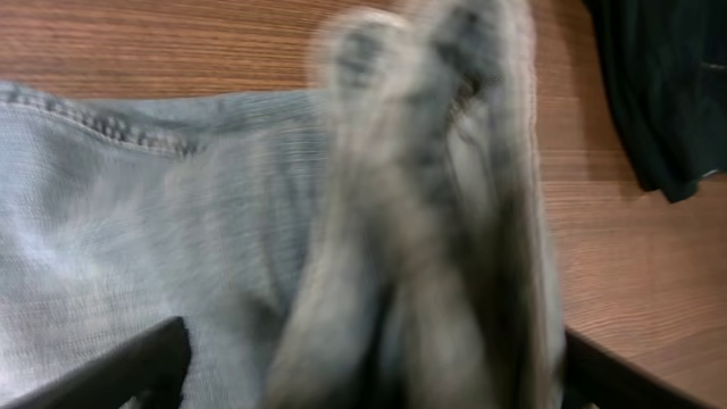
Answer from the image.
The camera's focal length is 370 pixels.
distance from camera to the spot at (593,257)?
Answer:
0.292m from the camera.
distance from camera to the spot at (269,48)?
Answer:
0.208m from the camera.
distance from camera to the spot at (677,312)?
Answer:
0.326m from the camera.
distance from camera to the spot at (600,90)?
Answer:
0.310m from the camera.
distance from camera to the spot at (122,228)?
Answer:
0.175m from the camera.
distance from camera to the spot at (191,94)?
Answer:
0.191m from the camera.
